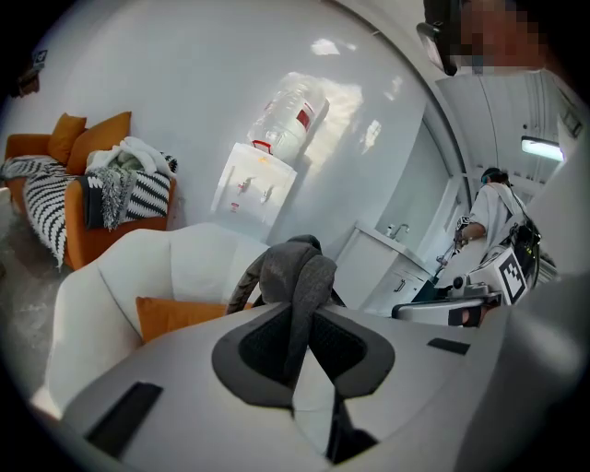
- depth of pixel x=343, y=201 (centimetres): 105.3
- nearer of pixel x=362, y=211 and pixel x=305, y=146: pixel x=305, y=146
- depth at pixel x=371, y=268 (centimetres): 91.1
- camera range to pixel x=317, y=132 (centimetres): 80.8
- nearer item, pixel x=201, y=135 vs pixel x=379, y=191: pixel x=201, y=135
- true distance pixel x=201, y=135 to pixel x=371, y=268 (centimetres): 141.6
